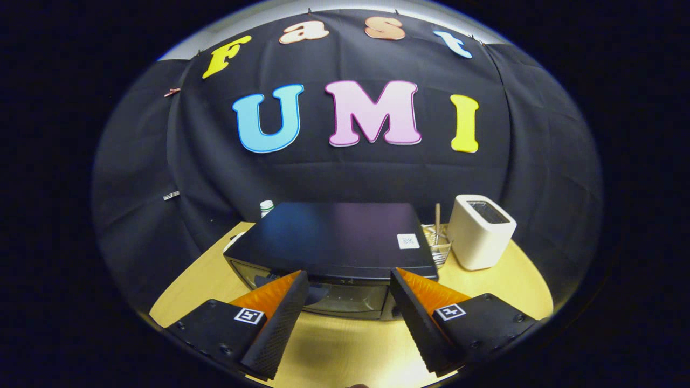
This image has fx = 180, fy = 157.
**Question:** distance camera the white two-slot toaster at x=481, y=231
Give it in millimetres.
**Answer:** It's roughly 317mm from the lens.

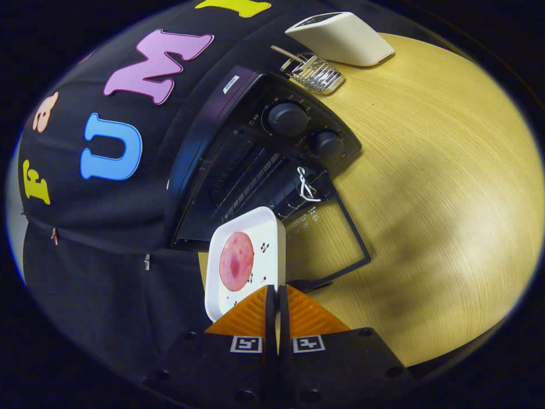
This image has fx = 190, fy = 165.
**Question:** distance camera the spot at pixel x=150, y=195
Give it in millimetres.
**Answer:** It's roughly 722mm from the lens.

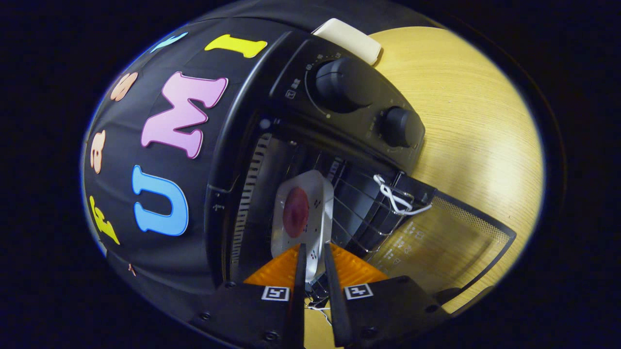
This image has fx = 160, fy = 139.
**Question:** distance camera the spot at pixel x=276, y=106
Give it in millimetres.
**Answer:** It's roughly 71mm from the lens.

